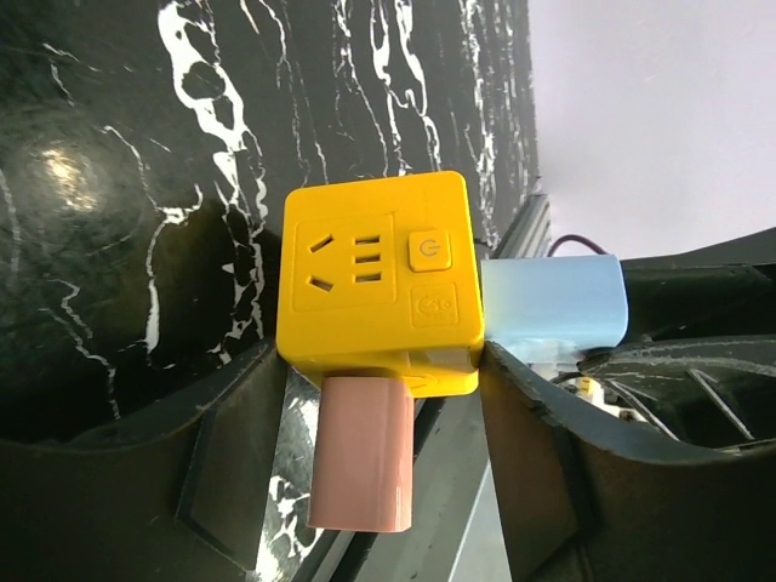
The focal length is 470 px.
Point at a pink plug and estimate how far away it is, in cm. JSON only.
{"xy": [361, 455], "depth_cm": 13.3}
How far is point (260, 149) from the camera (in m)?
0.167
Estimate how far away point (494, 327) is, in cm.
14.3
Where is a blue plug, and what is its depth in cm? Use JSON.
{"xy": [554, 301], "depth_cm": 14.3}
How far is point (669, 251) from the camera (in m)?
0.697
